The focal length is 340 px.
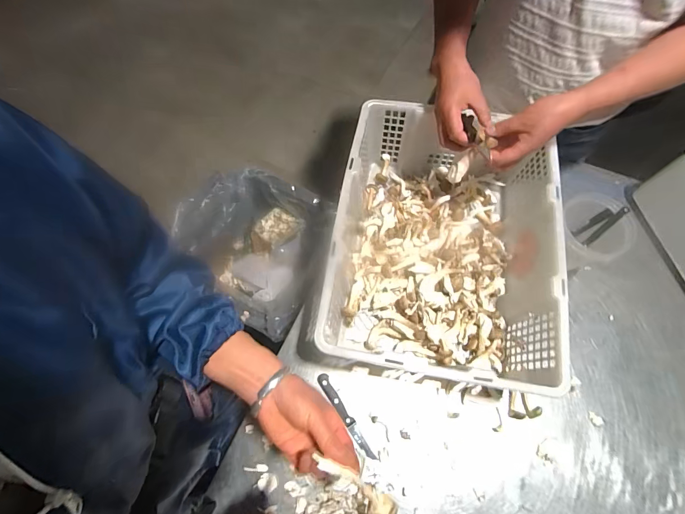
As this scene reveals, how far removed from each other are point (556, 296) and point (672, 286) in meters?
0.406

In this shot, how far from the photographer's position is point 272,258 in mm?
1142

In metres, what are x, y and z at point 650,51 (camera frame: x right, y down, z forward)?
(0.466, -0.310, 0.519)

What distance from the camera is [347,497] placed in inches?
21.58

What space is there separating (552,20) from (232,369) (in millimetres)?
701

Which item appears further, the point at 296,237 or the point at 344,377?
the point at 296,237

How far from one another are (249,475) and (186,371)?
1.025ft

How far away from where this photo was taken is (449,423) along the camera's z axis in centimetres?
59.6

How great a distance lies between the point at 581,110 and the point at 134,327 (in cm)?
65.9

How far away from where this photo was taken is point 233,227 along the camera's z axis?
1148 mm

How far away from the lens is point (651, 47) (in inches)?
20.62

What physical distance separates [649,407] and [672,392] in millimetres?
59

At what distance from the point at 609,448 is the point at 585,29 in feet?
2.260

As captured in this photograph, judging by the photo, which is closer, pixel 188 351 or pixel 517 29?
pixel 188 351

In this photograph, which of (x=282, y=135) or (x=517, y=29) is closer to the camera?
(x=517, y=29)

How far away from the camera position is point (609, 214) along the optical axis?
621 mm

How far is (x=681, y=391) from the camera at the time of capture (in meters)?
0.632

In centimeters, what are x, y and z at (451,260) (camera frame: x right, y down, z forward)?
(20.9, 0.6, 65.7)

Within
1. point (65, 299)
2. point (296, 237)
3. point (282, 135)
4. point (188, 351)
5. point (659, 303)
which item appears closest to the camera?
point (65, 299)

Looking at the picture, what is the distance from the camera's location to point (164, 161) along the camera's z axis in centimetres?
182.8

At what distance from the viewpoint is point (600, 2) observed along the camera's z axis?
505 millimetres

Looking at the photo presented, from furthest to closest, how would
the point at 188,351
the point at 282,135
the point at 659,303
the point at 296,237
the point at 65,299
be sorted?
the point at 282,135 > the point at 296,237 > the point at 659,303 > the point at 188,351 > the point at 65,299

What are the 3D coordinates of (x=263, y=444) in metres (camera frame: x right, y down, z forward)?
(-0.133, 0.317, 0.579)
